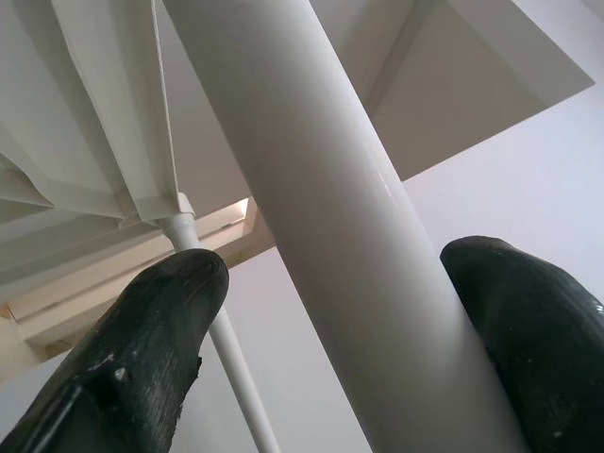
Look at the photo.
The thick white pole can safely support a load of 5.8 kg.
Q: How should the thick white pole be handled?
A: Grip it firmly but gently around its sides so that it doesn't slip or get scratched.
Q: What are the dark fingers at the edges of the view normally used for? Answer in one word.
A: Gripping
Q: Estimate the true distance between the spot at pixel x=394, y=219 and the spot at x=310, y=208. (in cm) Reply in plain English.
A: The actual distance between the spot at pixel x=394, y=219 and the spot at x=310, y=208 is close to 1.6cm.
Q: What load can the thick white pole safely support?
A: The thick white pole can safely support 5.8 kg.
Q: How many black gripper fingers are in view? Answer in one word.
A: Two
